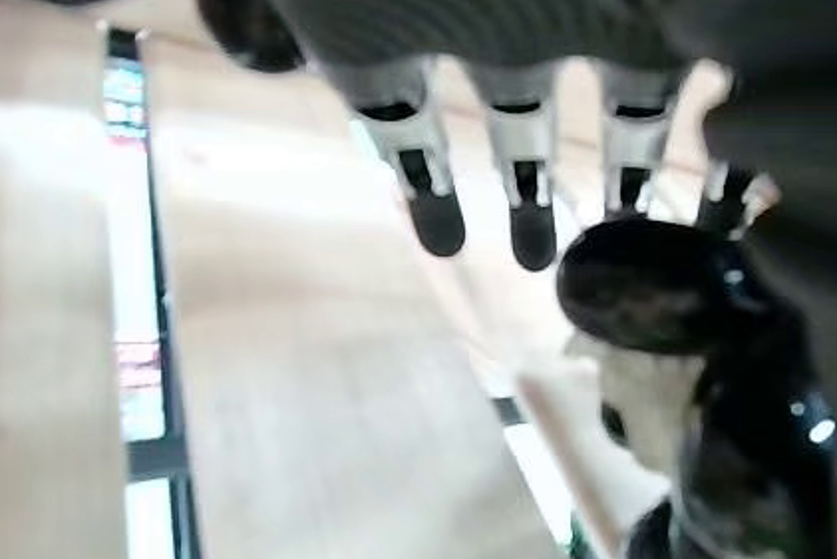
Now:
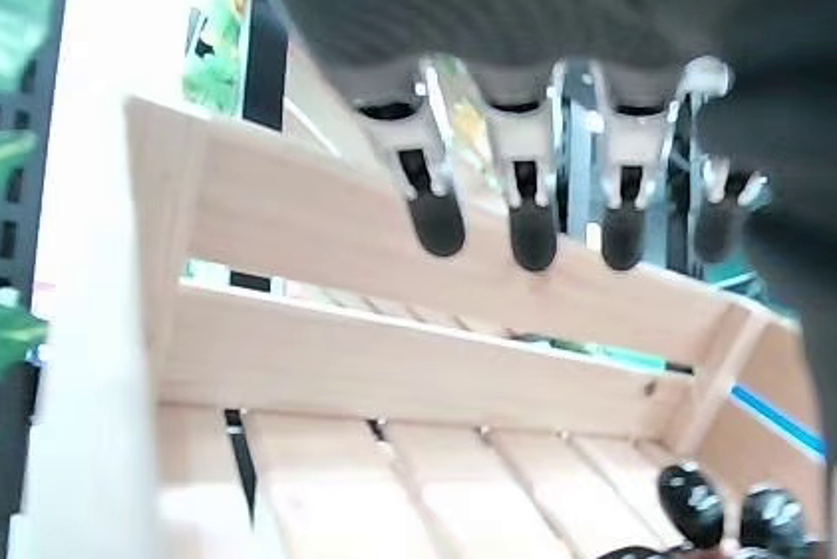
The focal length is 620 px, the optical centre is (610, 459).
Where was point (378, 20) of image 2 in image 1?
on the gripper
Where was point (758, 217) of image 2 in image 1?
on the gripper
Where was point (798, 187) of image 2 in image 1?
on the gripper
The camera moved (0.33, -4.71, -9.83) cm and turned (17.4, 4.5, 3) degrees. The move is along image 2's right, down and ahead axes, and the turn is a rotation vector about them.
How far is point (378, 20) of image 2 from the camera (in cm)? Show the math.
Match in image 1: it moves with the camera, so can't triangulate
Depth by eye ≈ 7.5 cm
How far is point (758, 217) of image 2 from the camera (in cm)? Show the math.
Match in image 1: it moves with the camera, so can't triangulate
Depth by eye ≈ 6.7 cm
